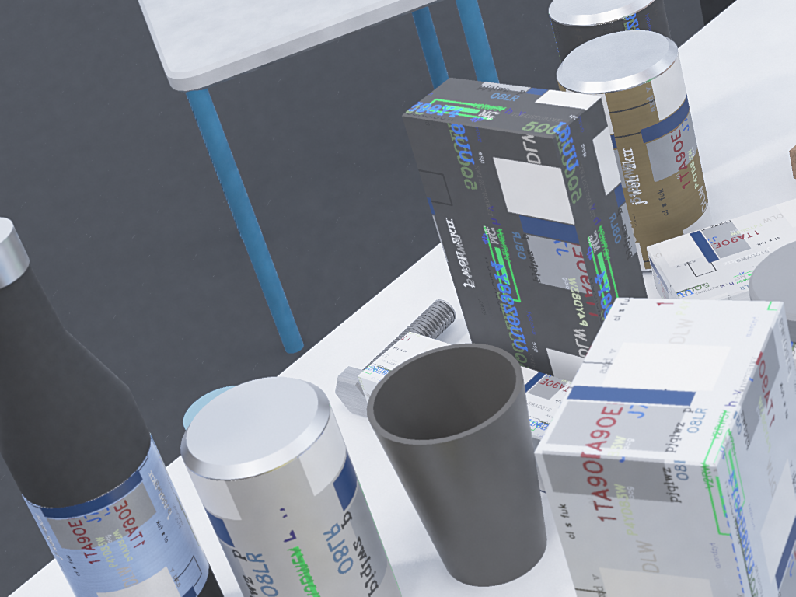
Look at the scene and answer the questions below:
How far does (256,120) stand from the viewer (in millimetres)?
3047

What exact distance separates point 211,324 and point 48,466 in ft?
5.958

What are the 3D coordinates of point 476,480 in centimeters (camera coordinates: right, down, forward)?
(3.4, 7.8, 69.2)

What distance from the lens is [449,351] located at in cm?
73.3

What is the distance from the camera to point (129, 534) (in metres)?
0.688

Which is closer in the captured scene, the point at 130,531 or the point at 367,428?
the point at 130,531

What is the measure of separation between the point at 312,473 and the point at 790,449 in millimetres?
193

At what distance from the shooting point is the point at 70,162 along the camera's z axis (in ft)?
10.258

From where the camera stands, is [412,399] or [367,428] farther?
[367,428]

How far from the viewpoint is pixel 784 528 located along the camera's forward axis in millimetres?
586

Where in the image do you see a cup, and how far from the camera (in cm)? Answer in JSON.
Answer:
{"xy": [469, 469], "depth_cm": 68.7}

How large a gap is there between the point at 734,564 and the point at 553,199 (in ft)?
0.770

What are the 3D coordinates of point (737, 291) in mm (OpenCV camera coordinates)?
(172, -4, 821)

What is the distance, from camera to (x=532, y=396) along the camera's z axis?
78.0 centimetres

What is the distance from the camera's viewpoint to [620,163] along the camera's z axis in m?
0.868

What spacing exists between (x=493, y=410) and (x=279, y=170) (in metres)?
2.139

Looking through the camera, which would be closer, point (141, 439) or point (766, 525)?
point (766, 525)

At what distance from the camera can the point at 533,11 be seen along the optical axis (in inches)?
122.63
